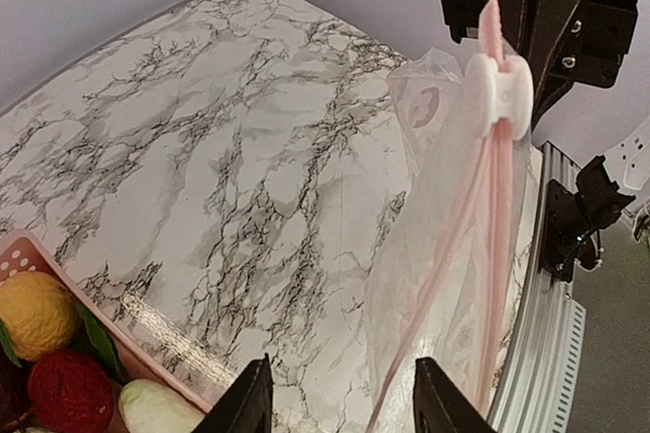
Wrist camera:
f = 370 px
Query: What's the lateral misalignment of the red ball relative to the jaws? (in millimetres) Leave out the unit. Use signs: + is left.
Result: 189
Query: Looking at this wrist-camera photo, should the end effector go up or down to be pointed right at the red ball?
Result: down
Query: What's the approach-axis offset to the yellow fruit from the fingertips? (in millimetres) Leave out the unit.
Result: 80
Query: How far is the red ball beyond where the jaws currently end, along the gripper axis? (in millimetres) Leave out the unit.
Result: 41
